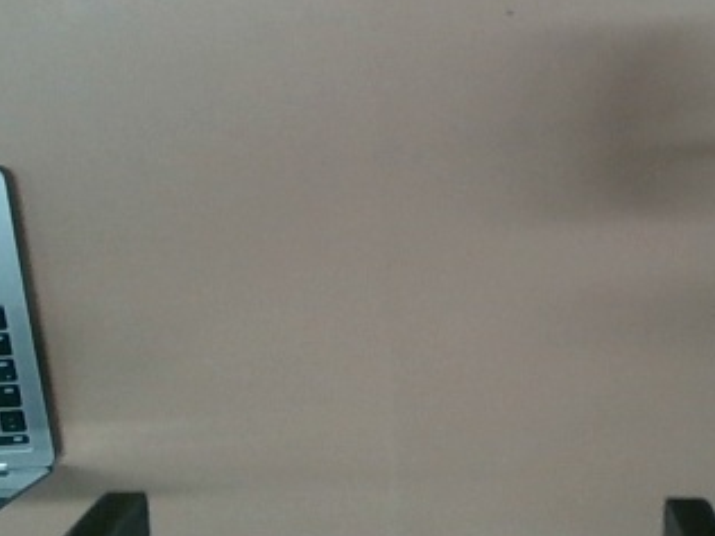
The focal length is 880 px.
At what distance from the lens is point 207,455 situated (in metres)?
0.637

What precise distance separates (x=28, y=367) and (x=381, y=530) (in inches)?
10.44

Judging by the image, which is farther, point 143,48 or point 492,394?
point 492,394

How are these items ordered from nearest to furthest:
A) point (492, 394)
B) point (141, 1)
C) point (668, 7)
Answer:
point (668, 7)
point (141, 1)
point (492, 394)

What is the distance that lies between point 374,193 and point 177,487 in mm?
253

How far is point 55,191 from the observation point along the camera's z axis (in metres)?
0.594

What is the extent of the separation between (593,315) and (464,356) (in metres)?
0.091

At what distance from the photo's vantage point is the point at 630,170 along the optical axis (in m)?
0.548

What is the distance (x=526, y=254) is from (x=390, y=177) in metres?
0.103

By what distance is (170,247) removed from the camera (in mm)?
597

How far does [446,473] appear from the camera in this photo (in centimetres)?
62.2

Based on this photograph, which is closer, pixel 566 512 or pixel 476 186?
pixel 476 186

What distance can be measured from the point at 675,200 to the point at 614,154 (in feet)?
0.167

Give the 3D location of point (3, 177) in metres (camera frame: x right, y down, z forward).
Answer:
(-0.224, -0.059, 0.587)

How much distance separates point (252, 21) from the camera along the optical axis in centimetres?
54.9

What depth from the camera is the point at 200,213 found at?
1.930 feet

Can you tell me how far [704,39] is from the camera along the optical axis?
52.0cm

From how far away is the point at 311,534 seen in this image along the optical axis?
64.6 centimetres

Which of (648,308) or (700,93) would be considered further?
(648,308)

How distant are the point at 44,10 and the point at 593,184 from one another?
364 mm

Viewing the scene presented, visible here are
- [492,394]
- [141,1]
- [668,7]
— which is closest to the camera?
[668,7]

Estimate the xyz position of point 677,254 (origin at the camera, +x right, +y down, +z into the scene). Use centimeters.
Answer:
(21.2, -0.8, 56.0)

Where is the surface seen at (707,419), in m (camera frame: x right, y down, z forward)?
(0.242, 0.106, 0.590)
